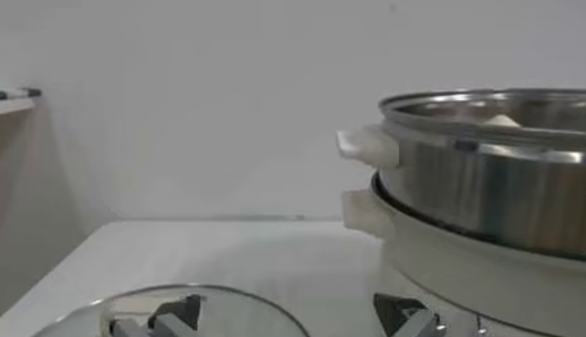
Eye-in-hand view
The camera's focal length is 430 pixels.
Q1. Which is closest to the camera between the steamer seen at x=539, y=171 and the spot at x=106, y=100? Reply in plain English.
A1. In the comparison between the steamer seen at x=539, y=171 and the spot at x=106, y=100, the closer to the camera is the steamer seen at x=539, y=171.

